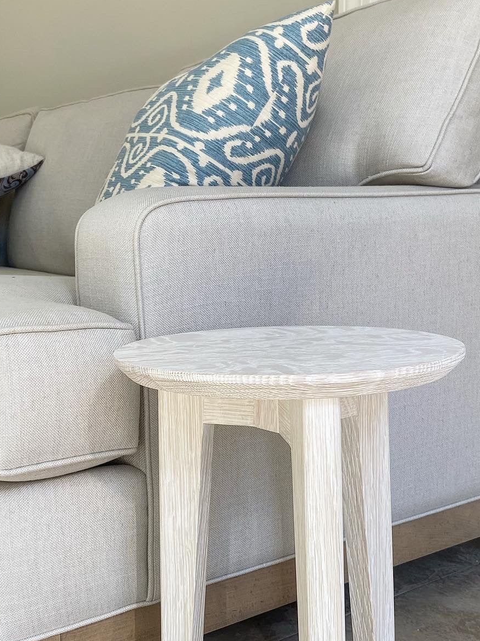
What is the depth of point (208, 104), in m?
1.16
